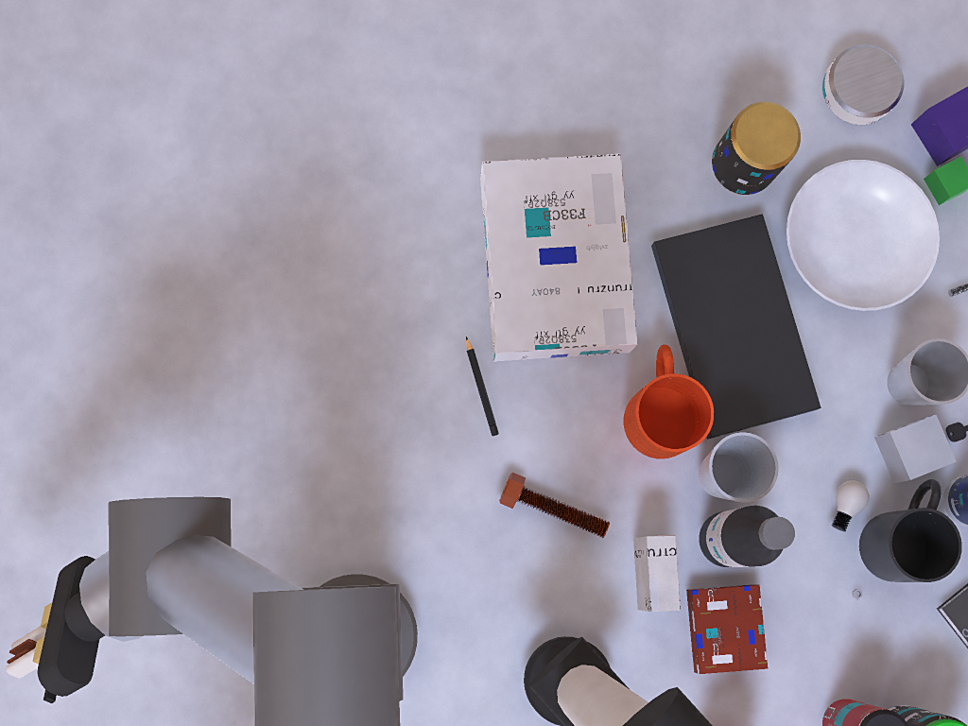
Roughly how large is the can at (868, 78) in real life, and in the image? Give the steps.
Actual size ≈ 9.0 cm
Edge pixels: (834, 113), (891, 56)
Size in the image = √((891 − 834)² + (113 − 56)²) = 81 px
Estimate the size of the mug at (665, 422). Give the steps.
Actual size ≈ 9.6 cm
Edge pixels: (647, 456), (690, 377)
Size in the image = √((690 − 647)² + (456 − 377)²) = 90 px
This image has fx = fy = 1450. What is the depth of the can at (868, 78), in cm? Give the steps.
Depth = focal length × actual size ÷ size in the image = 1450 × 9.0 ÷ 81 = 161.1 cm
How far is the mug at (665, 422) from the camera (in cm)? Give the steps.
Depth = focal length × actual size ÷ size in the image = 1450 × 9.6 ÷ 90 = 154.7 cm
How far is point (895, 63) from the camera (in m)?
1.623
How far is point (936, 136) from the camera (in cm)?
161.0
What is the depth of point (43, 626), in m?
1.258
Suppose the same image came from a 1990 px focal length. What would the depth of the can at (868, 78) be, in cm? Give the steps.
Depth = focal length × actual size ÷ size in the image = 1990 × 9.0 ÷ 81 = 221.1 cm
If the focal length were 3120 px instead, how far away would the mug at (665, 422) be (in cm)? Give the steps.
Depth = focal length × actual size ÷ size in the image = 3120 × 9.6 ÷ 90 = 332.8 cm
